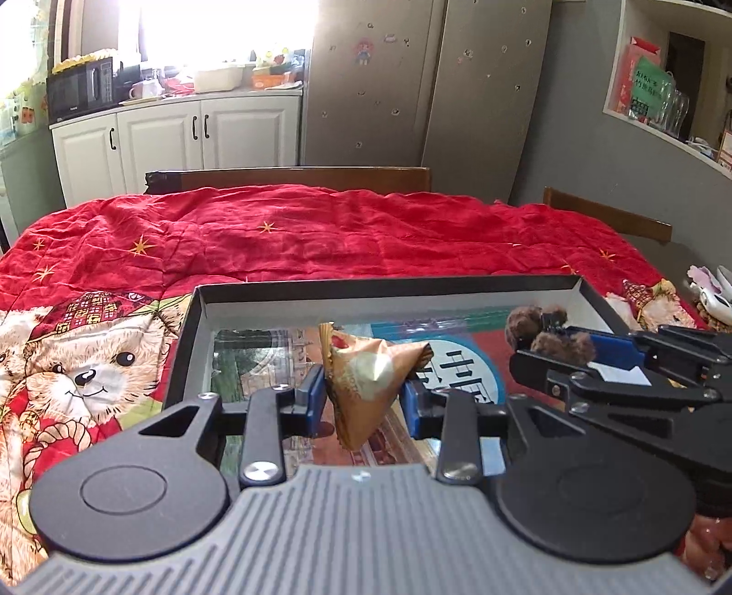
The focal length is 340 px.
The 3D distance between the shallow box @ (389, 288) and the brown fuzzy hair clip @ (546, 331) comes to 10.8cm.
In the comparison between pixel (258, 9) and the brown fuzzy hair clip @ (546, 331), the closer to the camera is the brown fuzzy hair clip @ (546, 331).
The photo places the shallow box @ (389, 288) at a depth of 23.3cm.
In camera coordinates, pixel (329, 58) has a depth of 94.5cm.
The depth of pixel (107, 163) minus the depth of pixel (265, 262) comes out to 96.2cm.
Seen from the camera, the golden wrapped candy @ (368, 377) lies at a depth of 13.8cm.
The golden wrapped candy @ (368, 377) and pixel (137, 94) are 182.2cm apart.
